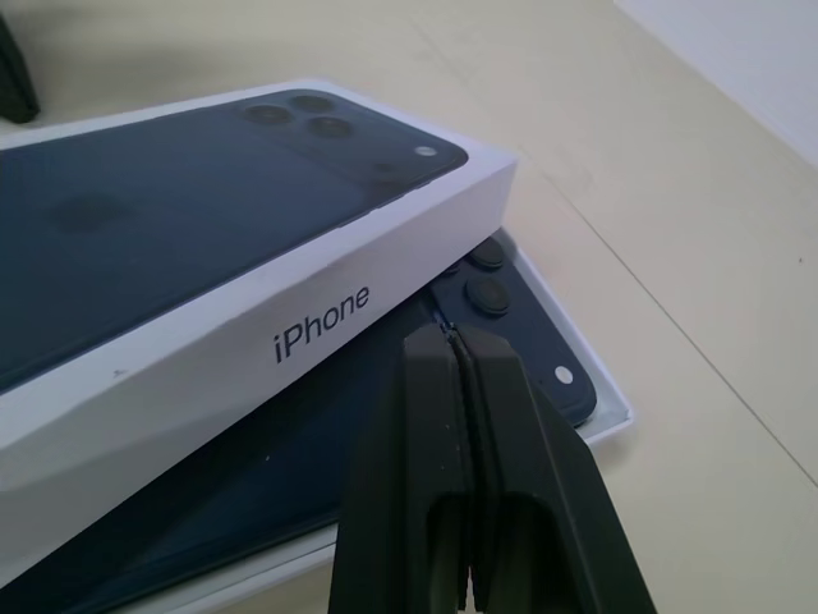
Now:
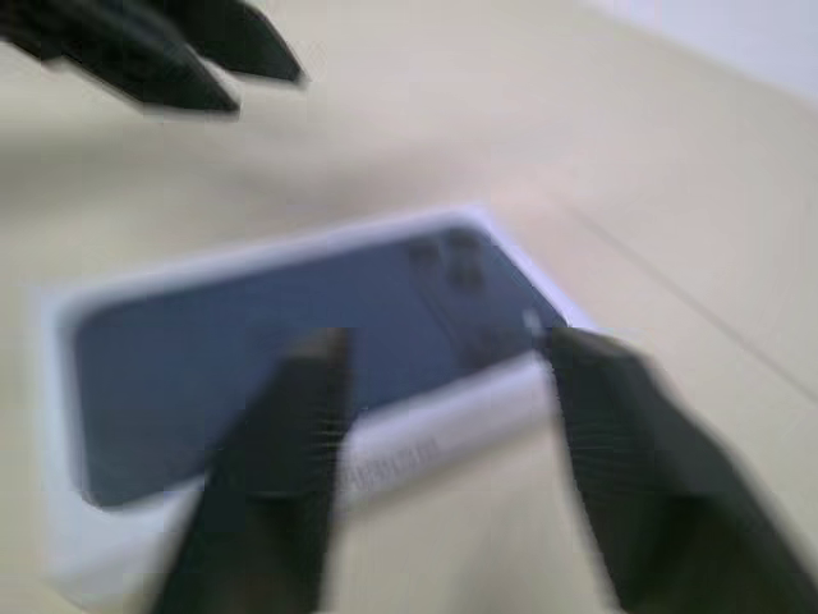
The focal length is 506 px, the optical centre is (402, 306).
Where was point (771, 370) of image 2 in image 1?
[793, 454]
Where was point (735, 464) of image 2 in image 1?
on the gripper
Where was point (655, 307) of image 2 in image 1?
[681, 361]
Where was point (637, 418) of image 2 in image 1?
on the gripper
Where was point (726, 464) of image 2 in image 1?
on the gripper
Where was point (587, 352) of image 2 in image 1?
on the gripper
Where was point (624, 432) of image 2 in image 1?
on the gripper
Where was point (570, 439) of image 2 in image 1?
on the gripper
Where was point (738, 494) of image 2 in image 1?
on the gripper
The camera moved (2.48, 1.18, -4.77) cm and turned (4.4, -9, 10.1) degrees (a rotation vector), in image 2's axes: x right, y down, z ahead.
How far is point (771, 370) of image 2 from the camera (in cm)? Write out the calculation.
In image 1: (793, 454)
Lens distortion: small
Corrected for the turn = (793, 454) rotated by (-4.4, 9, -10.1) degrees = (979, 432)
Parallax in x = 979 - 771 = 208 px
Pixels from centre = 979 - 402 = 577 px
Depth = (focal length * move right - pixels from centre * move ahead) / parallax = (506 * 2.48 - 577 * (-4.77)) / 208 = (1254.88 - (-2752.29)) / 208 = 4007.17 / 208 = 19.3 cm
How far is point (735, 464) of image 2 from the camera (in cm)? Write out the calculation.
In image 1: it moves with the camera, so can't triangulate
Depth: about 6.5 cm
